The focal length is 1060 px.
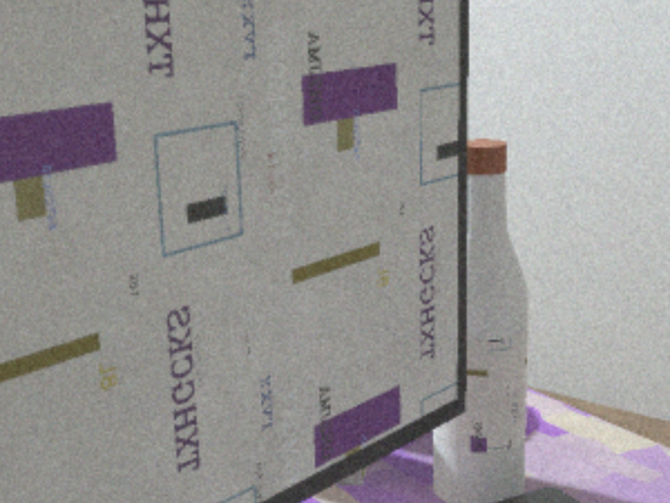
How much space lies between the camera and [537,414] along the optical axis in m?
0.813

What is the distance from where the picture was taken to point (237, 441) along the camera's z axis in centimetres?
44.4

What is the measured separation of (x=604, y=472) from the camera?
2.359 ft

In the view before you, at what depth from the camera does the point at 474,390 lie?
65.4 cm

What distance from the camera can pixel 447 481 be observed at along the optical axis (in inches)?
26.81

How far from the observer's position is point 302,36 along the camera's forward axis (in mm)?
435
